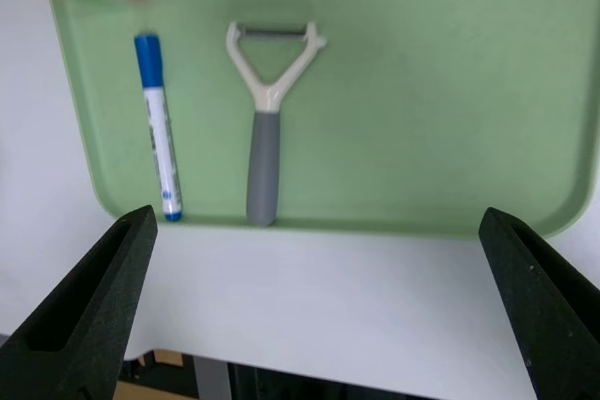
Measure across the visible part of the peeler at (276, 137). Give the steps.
Physical size ≈ 12.8 cm
Endpoints: (276, 30), (276, 213)
Size in the image = 213 - 30 = 183 px
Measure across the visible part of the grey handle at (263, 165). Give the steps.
Physical size ≈ 8.2 cm
Endpoints: (260, 225), (266, 112)
Size in the image = √((266 - 260)² + (225 - 112)²) = 113 px
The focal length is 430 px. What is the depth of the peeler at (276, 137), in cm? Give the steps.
Distance = focal length × physical size / size in the image = 430 × 12.8 / 183 = 30.1 cm
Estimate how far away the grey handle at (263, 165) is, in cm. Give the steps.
Distance = focal length × physical size / size in the image = 430 × 8.2 / 113 = 31.2 cm
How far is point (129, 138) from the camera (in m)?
0.369
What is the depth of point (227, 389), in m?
0.546
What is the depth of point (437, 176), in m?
0.282
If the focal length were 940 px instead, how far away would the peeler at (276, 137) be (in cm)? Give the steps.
Distance = focal length × physical size / size in the image = 940 × 12.8 / 183 = 65.7 cm
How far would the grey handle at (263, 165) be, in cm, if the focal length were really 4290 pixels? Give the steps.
Distance = focal length × physical size / size in the image = 4290 × 8.2 / 113 = 311.3 cm
